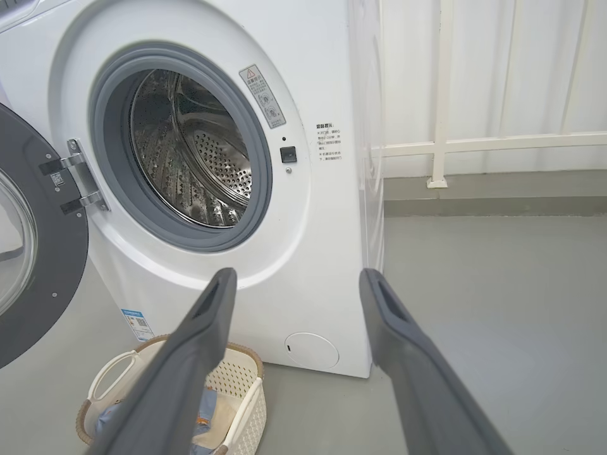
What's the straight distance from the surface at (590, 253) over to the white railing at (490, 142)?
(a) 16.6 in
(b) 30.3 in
(a) 16.6 in
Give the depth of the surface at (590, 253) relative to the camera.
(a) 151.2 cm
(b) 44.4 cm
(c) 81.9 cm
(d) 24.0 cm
(c) 81.9 cm
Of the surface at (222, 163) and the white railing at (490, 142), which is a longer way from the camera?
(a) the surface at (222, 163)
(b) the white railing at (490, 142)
(b) the white railing at (490, 142)
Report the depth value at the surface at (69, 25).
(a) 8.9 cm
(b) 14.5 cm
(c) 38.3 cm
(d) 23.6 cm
(c) 38.3 cm
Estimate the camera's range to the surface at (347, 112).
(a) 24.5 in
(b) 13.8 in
(b) 13.8 in
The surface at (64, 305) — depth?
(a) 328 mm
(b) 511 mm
(b) 511 mm
